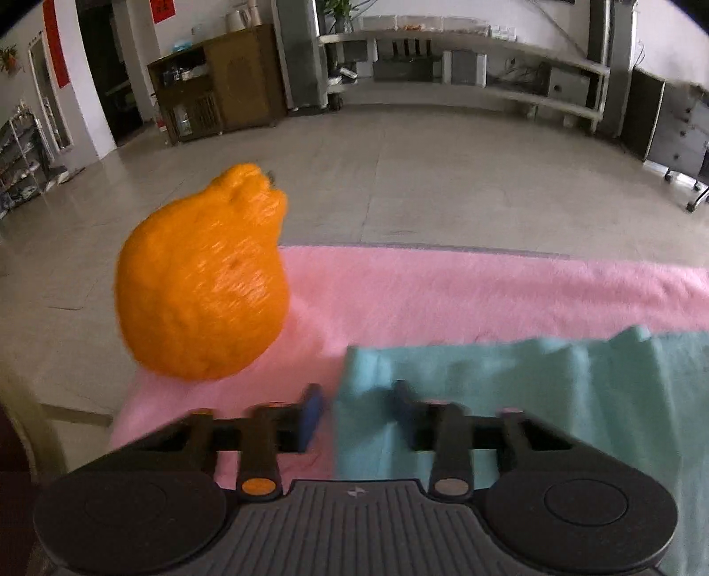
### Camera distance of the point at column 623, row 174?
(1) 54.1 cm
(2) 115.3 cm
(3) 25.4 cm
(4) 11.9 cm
(2)

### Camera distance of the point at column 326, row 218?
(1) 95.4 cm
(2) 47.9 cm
(1)

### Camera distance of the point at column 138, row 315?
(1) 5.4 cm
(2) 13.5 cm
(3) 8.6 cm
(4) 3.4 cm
(2)

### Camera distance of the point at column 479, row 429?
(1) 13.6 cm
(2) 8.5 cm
(2)

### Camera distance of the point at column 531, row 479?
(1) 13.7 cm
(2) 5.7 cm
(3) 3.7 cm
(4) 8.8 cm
(2)

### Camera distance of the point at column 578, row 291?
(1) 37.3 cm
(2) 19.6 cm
(2)

